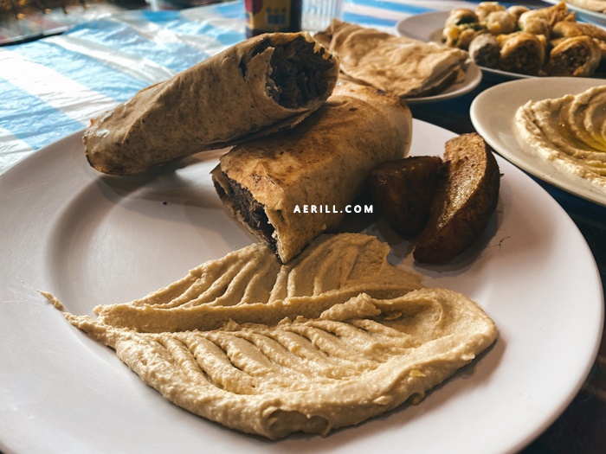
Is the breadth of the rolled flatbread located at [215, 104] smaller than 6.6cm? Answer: Yes.
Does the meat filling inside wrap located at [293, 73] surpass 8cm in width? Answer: No.
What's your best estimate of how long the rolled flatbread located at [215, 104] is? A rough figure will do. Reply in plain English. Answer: In real life, the rolled flatbread located at [215, 104] is about 12cm long.
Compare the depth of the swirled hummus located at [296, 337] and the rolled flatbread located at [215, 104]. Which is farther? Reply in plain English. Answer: Of the swirled hummus located at [296, 337] and the rolled flatbread located at [215, 104], the one farther from the camera is the rolled flatbread.
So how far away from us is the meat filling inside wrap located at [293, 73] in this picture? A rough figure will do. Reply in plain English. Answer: The range from the camera to the meat filling inside wrap located at [293, 73] is 31cm.
